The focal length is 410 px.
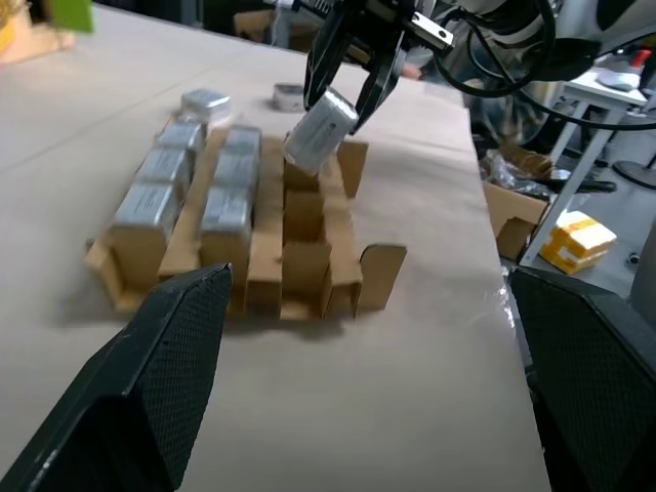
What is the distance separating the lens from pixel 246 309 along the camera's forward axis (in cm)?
22.8

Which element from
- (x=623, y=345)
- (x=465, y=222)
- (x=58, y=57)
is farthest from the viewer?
(x=58, y=57)

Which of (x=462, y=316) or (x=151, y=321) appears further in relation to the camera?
(x=462, y=316)

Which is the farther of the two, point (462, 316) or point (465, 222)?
point (465, 222)

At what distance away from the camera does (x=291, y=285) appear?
0.237 meters

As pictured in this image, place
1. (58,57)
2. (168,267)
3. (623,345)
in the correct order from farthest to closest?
(58,57), (168,267), (623,345)

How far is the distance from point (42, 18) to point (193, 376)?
64.8cm

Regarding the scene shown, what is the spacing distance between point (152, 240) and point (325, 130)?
4.49 inches

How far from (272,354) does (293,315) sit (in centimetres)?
2.7

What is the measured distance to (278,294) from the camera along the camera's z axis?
219 millimetres

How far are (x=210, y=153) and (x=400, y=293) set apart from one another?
168 mm

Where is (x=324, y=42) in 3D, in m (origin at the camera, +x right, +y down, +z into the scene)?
(-0.001, -0.138, 0.269)

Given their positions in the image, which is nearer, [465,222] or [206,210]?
[206,210]

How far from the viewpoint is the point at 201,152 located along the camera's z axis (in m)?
0.297

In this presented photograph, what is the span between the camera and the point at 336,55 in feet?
0.911

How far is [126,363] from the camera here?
6.0 centimetres

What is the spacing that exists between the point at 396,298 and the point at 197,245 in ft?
0.418

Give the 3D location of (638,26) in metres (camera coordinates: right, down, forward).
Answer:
(0.240, -0.171, 0.306)

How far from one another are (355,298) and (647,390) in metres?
0.173

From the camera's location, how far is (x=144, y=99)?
461 mm

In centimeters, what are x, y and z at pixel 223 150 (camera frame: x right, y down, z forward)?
(-7.1, -6.8, 28.0)

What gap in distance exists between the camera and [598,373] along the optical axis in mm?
69

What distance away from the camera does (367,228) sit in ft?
1.057
